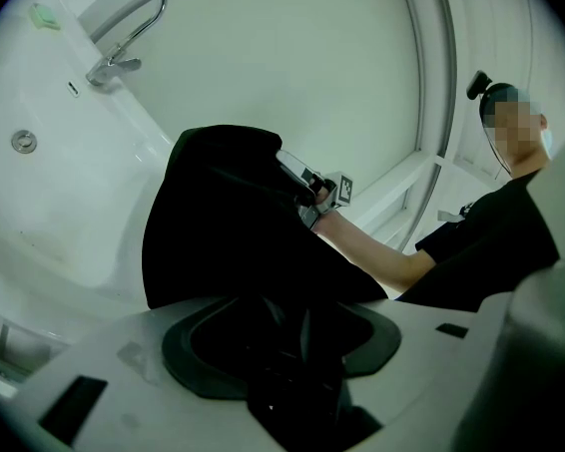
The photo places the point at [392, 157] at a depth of 43.1 inches.
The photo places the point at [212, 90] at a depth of 15.2 inches.
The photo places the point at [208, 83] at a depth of 14.3 inches.
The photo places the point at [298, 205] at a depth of 11.0 inches.
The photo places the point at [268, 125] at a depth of 22.6 inches.
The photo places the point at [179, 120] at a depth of 15.9 inches.
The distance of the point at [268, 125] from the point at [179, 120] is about 14.3 inches.
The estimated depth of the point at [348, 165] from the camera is 37.2 inches.
